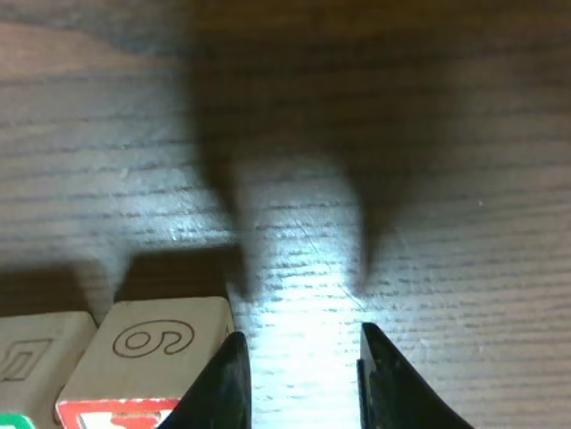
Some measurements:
Input: Taking depth into account, what's the distance between pixel column 77, row 242 and pixel column 447, row 226, in centimetres?
Output: ~8.6 cm
Input: Say the depth of pixel column 70, row 340. Answer in centimetres.
Output: ~10.4 cm
Input: Along the viewing direction, how far away is pixel column 153, row 97, in centimetres?
Output: ~8.5 cm
Input: Measure the straight-line distance from pixel column 70, row 340 to pixel column 113, row 135. Answer in centimetres.
Output: ~5.2 cm
Input: depth of pixel column 447, row 226
Answer in centimetres.
Output: ~9.6 cm
Input: distance from camera to pixel column 77, row 242, in centimetres?
Output: ~10.1 cm
Input: What's the camera's distance to pixel column 203, row 353, in centimetres?
Output: ~9.2 cm
Input: Could you work out the distance between pixel column 203, row 353 and pixel column 193, row 256, in centimetres?
Output: ~2.3 cm
